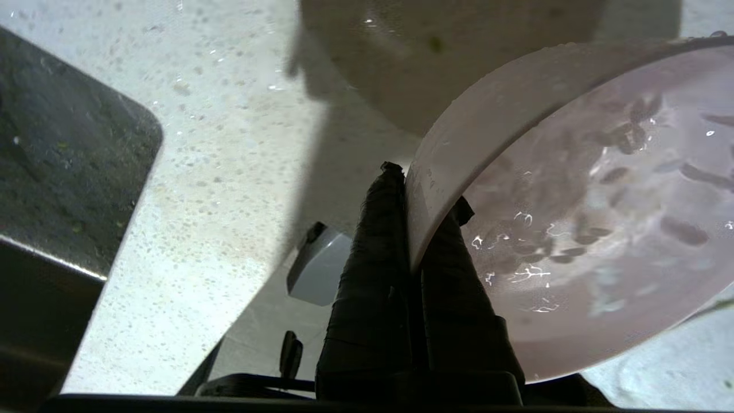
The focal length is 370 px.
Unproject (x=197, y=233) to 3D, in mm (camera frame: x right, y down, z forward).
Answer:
(-112, 15, 239)

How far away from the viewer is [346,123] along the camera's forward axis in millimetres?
197

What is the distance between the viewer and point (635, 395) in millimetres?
380

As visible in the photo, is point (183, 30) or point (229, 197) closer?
point (183, 30)

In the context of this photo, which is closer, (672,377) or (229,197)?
(229,197)

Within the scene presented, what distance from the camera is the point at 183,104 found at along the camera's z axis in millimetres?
186

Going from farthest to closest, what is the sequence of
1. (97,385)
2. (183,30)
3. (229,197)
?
1. (97,385)
2. (229,197)
3. (183,30)

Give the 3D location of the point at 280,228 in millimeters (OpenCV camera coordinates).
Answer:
(-58, 11, 239)

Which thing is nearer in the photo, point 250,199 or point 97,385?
point 250,199

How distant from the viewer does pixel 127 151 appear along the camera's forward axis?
20.2cm

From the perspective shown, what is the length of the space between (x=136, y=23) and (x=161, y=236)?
0.129m

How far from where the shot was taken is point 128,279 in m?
0.263

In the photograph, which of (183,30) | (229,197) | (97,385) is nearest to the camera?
(183,30)

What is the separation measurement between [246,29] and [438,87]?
0.309 ft

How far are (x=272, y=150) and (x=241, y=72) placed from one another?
0.043 metres

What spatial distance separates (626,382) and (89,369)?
510 millimetres

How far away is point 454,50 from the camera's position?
0.581 ft

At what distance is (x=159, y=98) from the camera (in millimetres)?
183

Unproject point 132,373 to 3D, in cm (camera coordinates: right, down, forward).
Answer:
(-22.5, 15.2, 34.5)

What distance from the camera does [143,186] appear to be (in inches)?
8.47

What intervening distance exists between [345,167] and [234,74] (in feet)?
0.244

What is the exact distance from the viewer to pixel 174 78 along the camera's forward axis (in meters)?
0.177

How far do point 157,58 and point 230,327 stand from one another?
21.4 centimetres
